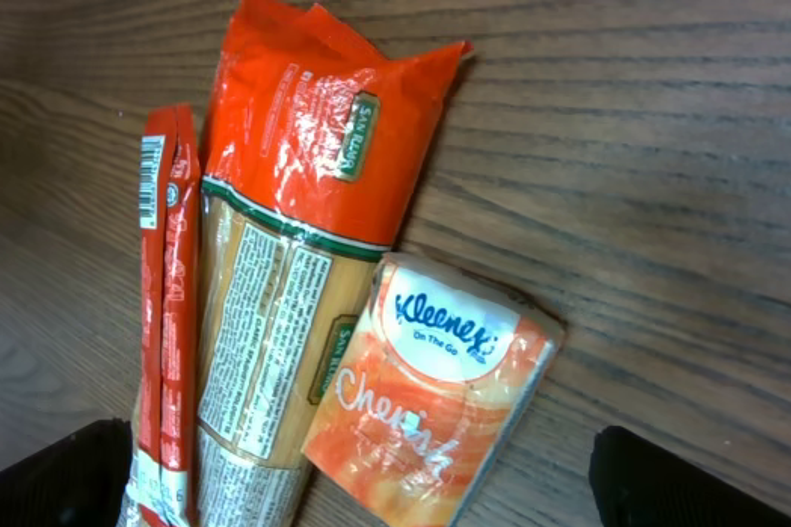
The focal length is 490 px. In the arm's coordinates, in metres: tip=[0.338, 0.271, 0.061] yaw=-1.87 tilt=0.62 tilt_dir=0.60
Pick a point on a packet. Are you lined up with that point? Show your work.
Packet: pixel (453, 345)
Where the gripper would land if lowered straight down: (436, 394)
Gap right in the image: about 0.004 m
Gap up in the image: about 0.014 m
Image right, in the arm's axes = (cos(yaw), sin(yaw)) = (cos(-1.87), sin(-1.87)) = (-0.295, -0.956)
Image up, in the arm's axes = (-sin(yaw), cos(yaw)) = (0.956, -0.295)
Move = gap right * image right + gap up * image up = 0.004 * (-0.295, -0.956) + 0.014 * (0.956, -0.295) = (0.012, -0.008) m
Target = tip + move = (0.338, 0.271) + (0.012, -0.008) = (0.350, 0.263) m
Length of the move = sqrt(0.012^2 + (-0.008)^2) = 0.014 m
Lined up (within 0.02 m)? 0.014 < 0.02, so yes
